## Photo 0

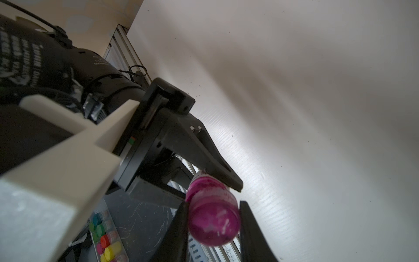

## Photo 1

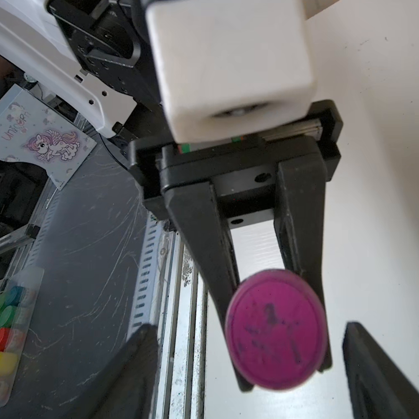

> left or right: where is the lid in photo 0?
Left
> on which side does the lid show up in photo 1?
Right
